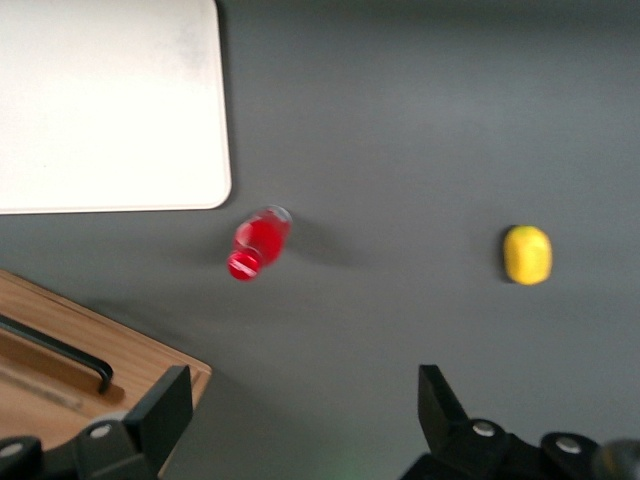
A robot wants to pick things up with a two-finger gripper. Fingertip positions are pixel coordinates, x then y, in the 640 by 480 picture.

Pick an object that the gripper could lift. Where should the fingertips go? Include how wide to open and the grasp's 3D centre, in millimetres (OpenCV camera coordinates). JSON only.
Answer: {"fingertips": [[233, 236], [268, 272]], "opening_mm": 47, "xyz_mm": [-70, 14, 366]}

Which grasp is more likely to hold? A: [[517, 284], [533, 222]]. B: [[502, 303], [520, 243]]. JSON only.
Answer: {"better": "A", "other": "finger_hits_object"}

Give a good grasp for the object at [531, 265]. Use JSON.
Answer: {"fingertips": [[493, 260], [553, 246]]}

